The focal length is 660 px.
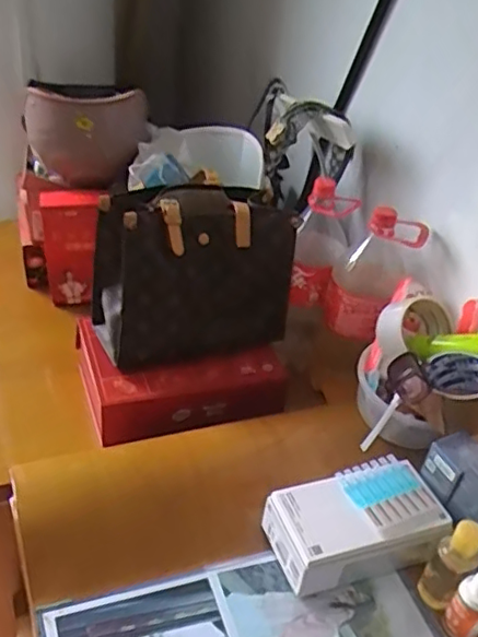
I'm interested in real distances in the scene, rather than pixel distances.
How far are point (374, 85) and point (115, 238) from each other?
48.0cm

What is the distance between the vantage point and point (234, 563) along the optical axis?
0.723 m

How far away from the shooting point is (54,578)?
712 millimetres

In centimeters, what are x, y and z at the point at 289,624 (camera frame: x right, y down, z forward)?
(5.2, 31.8, 67.0)

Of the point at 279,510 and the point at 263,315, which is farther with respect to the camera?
the point at 263,315

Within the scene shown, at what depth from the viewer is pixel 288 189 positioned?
4.204 ft

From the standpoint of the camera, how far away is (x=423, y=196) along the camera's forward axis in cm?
98.3

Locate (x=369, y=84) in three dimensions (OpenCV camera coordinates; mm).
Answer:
(206, -371, 1080)

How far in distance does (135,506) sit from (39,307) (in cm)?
52.0

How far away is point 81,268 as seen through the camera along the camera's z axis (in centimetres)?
121.9

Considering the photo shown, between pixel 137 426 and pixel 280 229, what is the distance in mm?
348

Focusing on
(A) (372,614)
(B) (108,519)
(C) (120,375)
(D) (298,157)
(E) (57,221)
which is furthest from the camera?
(D) (298,157)

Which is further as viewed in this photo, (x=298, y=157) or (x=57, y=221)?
(x=298, y=157)

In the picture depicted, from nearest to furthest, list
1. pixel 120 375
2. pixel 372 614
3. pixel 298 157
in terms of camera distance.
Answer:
pixel 372 614 → pixel 120 375 → pixel 298 157

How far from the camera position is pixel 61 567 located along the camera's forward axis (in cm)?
72.4

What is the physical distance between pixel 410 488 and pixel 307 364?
1.263ft

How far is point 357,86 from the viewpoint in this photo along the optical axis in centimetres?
109.8

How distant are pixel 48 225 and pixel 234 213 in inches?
15.04

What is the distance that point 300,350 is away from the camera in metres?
1.122

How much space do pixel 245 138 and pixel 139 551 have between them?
0.763 metres

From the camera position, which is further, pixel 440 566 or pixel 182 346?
pixel 182 346

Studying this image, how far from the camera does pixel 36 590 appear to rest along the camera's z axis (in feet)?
2.291

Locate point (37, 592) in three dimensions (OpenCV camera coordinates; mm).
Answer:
(-220, 300, 695)
